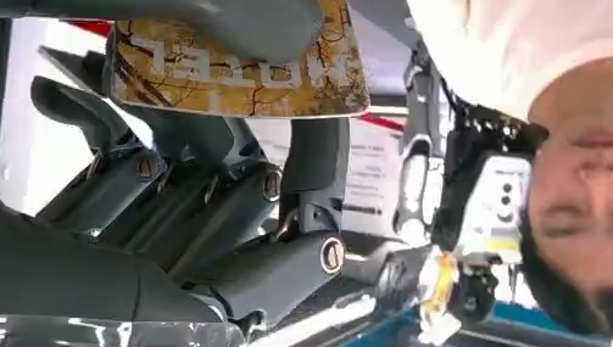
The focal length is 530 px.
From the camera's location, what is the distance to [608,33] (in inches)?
24.69

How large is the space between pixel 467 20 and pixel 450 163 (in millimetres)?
1323

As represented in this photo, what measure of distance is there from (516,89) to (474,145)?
1225mm

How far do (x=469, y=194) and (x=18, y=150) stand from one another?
9.094ft

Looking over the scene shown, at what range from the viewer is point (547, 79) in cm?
68.0

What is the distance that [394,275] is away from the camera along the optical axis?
5.317m

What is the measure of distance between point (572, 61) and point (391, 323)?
15.511 feet

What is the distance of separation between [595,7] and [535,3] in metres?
0.069

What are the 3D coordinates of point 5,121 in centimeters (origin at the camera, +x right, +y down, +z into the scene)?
(-188.0, -32.8, 324.7)

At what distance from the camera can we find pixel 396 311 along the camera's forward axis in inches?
205.24

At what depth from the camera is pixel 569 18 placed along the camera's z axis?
64.5 centimetres

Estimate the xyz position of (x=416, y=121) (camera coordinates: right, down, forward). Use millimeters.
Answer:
(399, -193, 1916)

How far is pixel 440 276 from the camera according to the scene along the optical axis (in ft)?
6.366

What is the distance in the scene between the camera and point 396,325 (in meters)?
5.104

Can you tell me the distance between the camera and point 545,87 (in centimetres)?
68.6

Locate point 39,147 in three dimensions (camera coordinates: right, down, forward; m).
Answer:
(-1.680, -0.163, 3.289)

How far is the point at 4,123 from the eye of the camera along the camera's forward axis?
3.247 meters

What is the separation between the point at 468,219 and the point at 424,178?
208 millimetres
